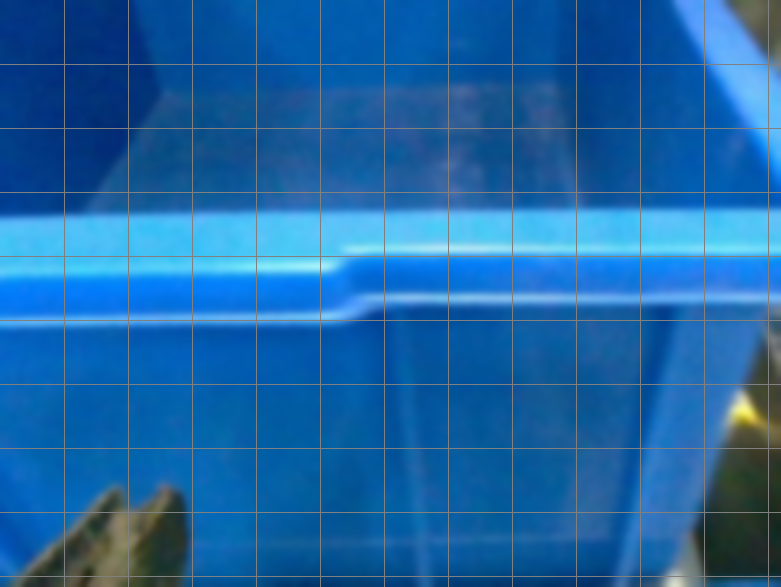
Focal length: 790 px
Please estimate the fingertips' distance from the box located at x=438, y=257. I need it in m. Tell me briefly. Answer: That's about 0.073 meters.
